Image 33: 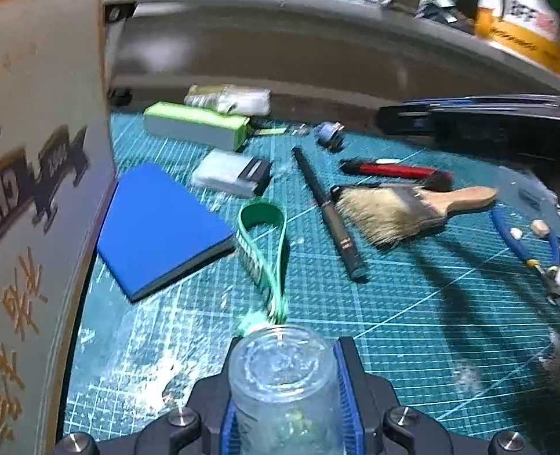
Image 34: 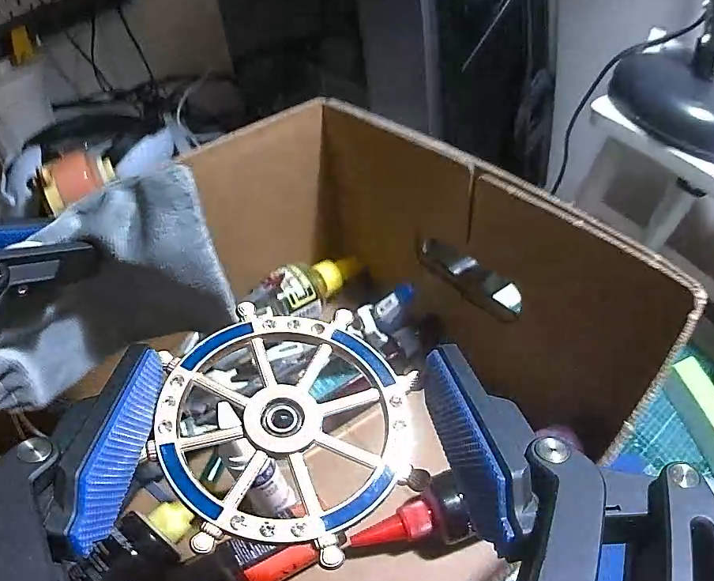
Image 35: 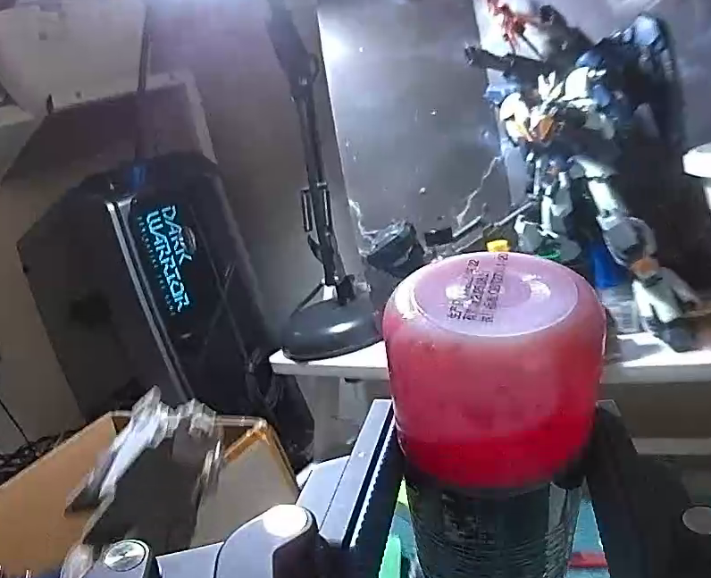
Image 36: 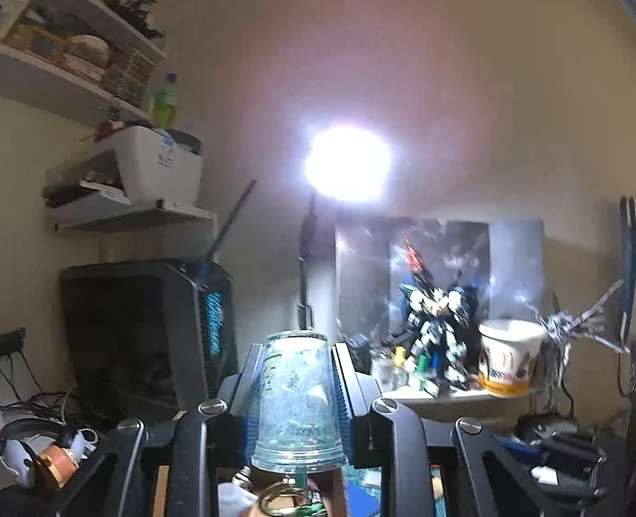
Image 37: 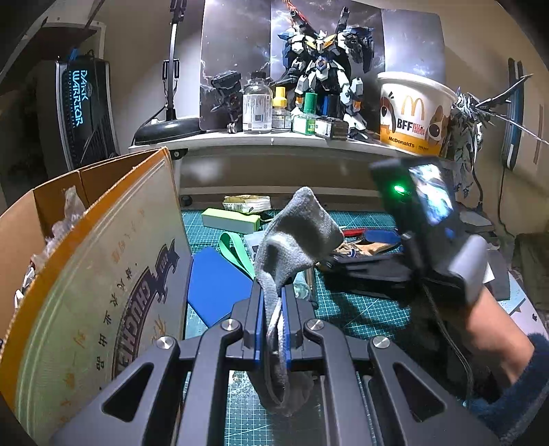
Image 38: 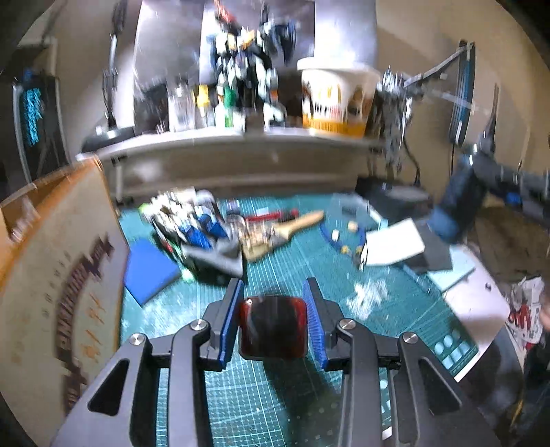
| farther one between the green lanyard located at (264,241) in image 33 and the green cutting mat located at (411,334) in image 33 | the green lanyard |
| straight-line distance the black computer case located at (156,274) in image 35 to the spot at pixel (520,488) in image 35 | 62.2 centimeters |
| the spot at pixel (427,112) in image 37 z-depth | 24.5 centimeters |
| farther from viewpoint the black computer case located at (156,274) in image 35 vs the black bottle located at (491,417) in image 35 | the black computer case |
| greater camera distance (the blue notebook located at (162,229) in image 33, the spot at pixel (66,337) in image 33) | the blue notebook located at (162,229) in image 33 |
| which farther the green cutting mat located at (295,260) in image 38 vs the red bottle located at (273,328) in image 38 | the green cutting mat |
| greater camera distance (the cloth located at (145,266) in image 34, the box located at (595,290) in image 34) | the box |
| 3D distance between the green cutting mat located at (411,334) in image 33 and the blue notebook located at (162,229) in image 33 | 15.8 centimeters |
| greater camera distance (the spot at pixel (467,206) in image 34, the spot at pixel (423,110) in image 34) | the spot at pixel (423,110) in image 34 |
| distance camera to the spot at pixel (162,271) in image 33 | 18.8 centimeters |
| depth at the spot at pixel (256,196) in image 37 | 35.7 centimeters |
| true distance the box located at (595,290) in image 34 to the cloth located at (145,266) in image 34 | 20.1 centimeters |
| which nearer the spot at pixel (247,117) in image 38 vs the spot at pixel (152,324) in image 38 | the spot at pixel (152,324) in image 38 |
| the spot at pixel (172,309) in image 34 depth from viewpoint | 20.0 centimeters |
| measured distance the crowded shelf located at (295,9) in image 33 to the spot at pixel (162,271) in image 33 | 26.0 centimeters |
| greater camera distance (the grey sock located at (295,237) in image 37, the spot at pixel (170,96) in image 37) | the spot at pixel (170,96) in image 37 |
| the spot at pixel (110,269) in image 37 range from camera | 8.5 centimeters |
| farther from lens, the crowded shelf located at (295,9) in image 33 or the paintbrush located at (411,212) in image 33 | the crowded shelf |
